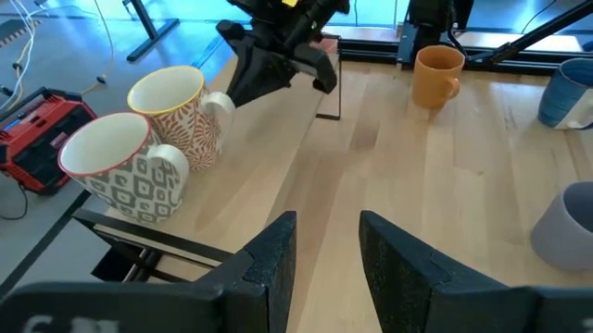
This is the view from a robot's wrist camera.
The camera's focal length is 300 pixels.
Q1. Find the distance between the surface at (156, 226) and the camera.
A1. 0.334 m

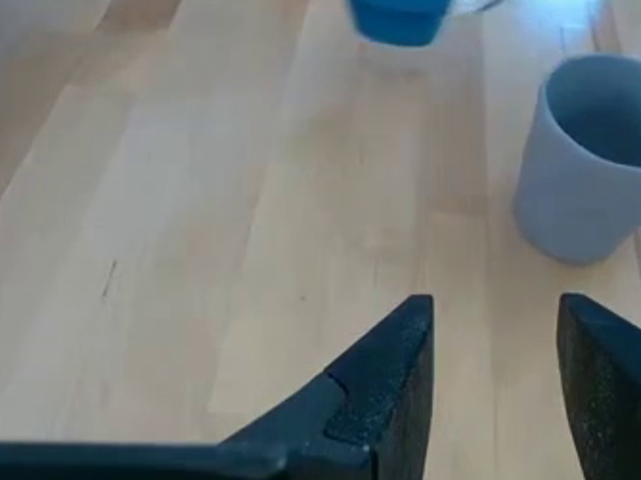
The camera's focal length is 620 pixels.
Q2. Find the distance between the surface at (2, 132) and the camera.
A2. 0.417 m

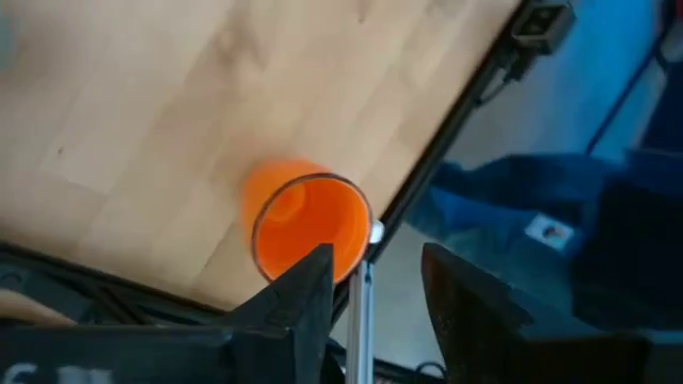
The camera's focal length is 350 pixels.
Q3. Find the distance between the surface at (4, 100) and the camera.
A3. 0.221 m

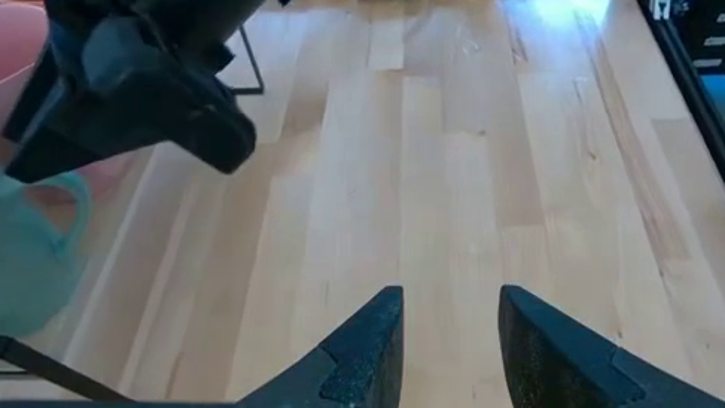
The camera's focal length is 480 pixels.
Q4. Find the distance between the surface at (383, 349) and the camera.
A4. 0.073 m

